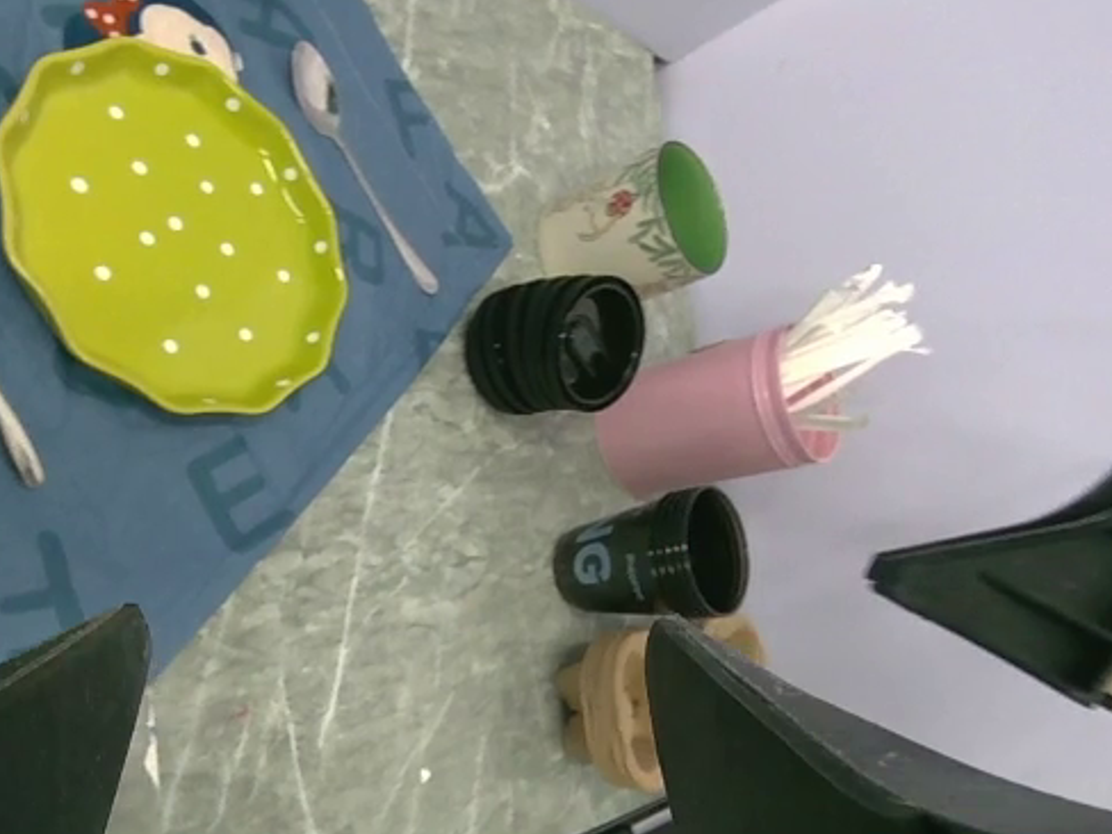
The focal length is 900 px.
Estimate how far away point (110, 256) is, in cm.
43.6
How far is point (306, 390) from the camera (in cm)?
51.7
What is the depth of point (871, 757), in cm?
8.7
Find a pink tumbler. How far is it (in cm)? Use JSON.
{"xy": [700, 418], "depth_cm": 66.6}
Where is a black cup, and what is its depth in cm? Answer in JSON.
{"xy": [671, 554], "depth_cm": 59.9}
